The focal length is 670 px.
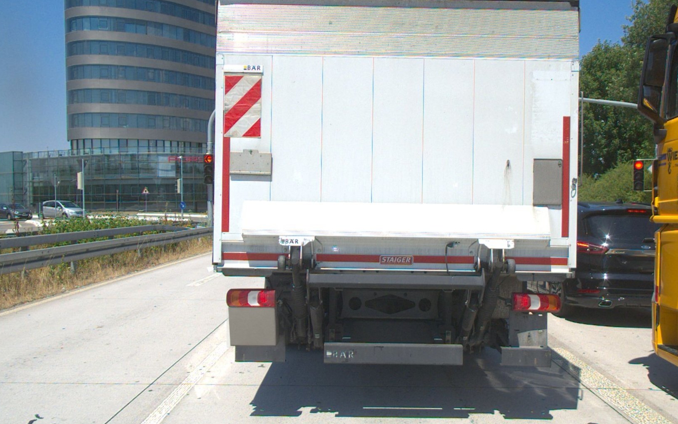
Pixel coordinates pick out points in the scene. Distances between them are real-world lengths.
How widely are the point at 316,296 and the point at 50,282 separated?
258 inches

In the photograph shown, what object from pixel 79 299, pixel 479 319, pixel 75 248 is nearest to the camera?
pixel 479 319

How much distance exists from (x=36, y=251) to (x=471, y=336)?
9.27 metres

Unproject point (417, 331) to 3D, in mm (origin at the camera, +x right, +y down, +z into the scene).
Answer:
(586, 849, 4988)

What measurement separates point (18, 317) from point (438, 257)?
6.87 meters

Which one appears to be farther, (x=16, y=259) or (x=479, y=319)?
(x=16, y=259)

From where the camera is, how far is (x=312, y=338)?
5.10 meters

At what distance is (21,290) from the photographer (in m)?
11.1

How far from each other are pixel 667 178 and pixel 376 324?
2.86 m

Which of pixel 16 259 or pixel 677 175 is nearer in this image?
pixel 677 175

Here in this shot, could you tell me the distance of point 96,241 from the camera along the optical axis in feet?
53.0

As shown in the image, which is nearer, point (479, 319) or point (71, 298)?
point (479, 319)

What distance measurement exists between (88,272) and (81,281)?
1061mm

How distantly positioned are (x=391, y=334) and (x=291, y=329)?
772 mm

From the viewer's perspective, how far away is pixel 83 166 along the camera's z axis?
48.9 m

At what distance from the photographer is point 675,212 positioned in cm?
563

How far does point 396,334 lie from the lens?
5.20 meters

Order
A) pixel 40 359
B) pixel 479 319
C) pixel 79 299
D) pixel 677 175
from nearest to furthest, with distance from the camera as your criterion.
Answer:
pixel 479 319, pixel 677 175, pixel 40 359, pixel 79 299

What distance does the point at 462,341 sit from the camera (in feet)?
15.8

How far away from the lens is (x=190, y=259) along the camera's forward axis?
1906 centimetres

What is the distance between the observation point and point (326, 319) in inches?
191

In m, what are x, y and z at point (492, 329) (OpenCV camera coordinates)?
(1.17, 0.85, 5.09)

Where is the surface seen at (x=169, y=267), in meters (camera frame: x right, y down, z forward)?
(-4.14, 1.29, 16.61)
